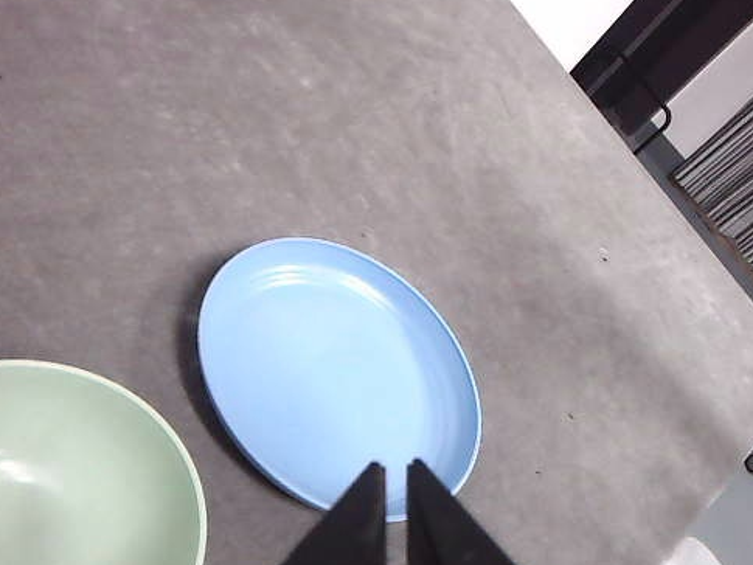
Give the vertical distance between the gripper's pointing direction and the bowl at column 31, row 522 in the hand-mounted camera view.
It's 123 millimeters down.
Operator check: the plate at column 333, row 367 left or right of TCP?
The answer is left.
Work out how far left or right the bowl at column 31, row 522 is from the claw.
Maybe 161 millimeters left.
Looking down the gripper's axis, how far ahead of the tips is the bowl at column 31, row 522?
Still 153 millimeters.
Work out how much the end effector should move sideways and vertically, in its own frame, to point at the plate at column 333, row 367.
It's 43 millimeters left and 122 millimeters down.
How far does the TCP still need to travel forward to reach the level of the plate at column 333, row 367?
Still 311 millimeters.
